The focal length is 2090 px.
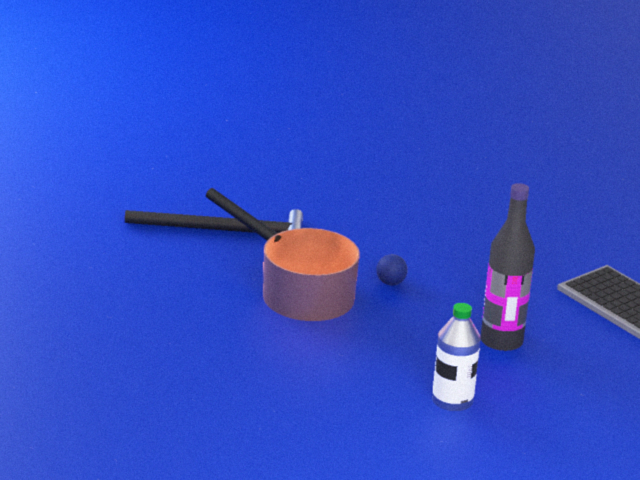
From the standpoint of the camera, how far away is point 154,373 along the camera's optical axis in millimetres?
3505

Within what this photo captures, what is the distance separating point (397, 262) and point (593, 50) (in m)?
1.231

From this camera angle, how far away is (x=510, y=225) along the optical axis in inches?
139.46

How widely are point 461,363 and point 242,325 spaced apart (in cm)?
44.2

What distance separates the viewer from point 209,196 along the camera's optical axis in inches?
150.52

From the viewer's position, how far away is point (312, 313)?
3.675 meters

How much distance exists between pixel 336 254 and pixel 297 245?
2.86 inches

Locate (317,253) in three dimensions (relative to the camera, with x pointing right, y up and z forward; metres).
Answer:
(-0.005, -0.025, 3.802)

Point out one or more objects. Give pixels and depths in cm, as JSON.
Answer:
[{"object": "ball", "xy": [391, 269], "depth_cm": 377.3}]

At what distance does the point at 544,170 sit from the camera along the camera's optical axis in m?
4.253

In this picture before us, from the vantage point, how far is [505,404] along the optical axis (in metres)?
3.486

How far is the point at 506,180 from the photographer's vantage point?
13.792 feet

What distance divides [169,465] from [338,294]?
1.786 feet

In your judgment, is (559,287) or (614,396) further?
(559,287)

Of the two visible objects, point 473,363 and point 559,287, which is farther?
point 559,287

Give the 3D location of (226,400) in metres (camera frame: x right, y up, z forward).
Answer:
(-0.154, -0.265, 3.446)

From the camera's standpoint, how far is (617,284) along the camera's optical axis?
3.828 m

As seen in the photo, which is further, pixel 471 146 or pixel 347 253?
pixel 471 146
